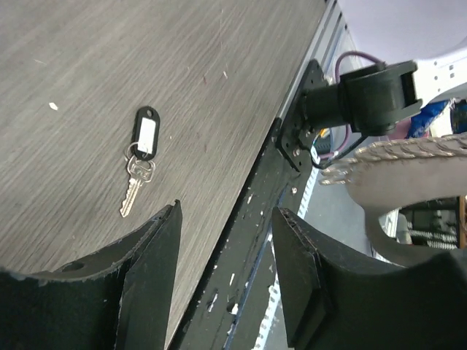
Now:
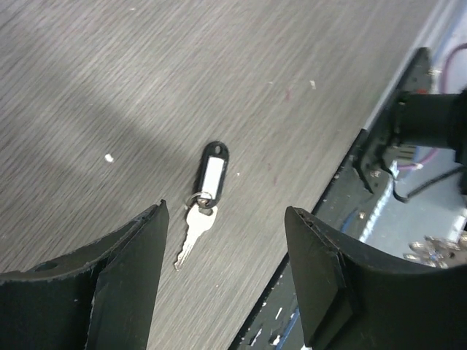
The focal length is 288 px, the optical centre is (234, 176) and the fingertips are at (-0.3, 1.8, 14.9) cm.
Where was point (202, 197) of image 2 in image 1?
[139, 150]
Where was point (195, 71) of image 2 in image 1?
[122, 49]
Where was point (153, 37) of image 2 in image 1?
[85, 19]
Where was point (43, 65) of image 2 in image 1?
out of view
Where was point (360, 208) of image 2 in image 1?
[290, 184]
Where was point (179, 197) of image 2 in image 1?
[118, 148]
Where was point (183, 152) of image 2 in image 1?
[119, 111]
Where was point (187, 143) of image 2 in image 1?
[122, 104]
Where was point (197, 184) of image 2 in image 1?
[134, 139]
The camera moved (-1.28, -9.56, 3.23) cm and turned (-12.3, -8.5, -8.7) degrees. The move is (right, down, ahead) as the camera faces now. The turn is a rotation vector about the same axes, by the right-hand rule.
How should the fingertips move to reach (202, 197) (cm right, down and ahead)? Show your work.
Same point in image 1: (139, 150)
Lens distortion: small
With the camera's turn undone = (139, 150) rotated by (12.3, 8.5, 8.7) degrees = (191, 76)
Parallax in y = 76 - 197 = -121 px
Pixels from centre = 76 - 176 = -100 px
Depth = (focal length · move down - pixels from centre · move ahead) / parallax = (288 · (-9.56) - (-100) · 3.23) / (-121) = (-2753.28 - (-323)) / (-121) = -2430.28 / (-121) = 20.1 cm
Right of the camera = (x - centre x) · depth / focal length = (202 - 234) · 20.1 / 288 = -2.2 cm
Down from the camera = (y - centre y) · depth / focal length = (197 - 176) · 20.1 / 288 = 1.5 cm
From the fingertips = (right, down, depth) - fingertips = (-2.2, 1.5, 20.1) - (-0.3, 1.8, 14.9) = (-1.9, -0.3, 5.2) cm
Between the fingers? no
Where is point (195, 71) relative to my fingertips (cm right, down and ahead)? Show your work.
Same point in image 1: (122, 49)
Lens distortion: small
With the camera's turn undone = (122, 49) rotated by (12.3, 8.5, 8.7) degrees = (184, -40)
Parallax in y = -40 - 71 = -111 px
Pixels from centre = -40 - 176 = -216 px
Depth = (focal length · move down - pixels from centre · move ahead) / parallax = (288 · (-9.56) - (-216) · 3.23) / (-111) = (-2753.28 - (-697.68)) / (-111) = -2055.6 / (-111) = 18.5 cm
Right of the camera = (x - centre x) · depth / focal length = (195 - 234) · 18.5 / 288 = -2.5 cm
Down from the camera = (y - centre y) · depth / focal length = (71 - 176) · 18.5 / 288 = -6.7 cm
From the fingertips = (right, down, depth) - fingertips = (-2.5, -6.7, 18.5) - (-0.3, 1.8, 14.9) = (-2.2, -8.5, 3.6) cm
Between the fingers? no
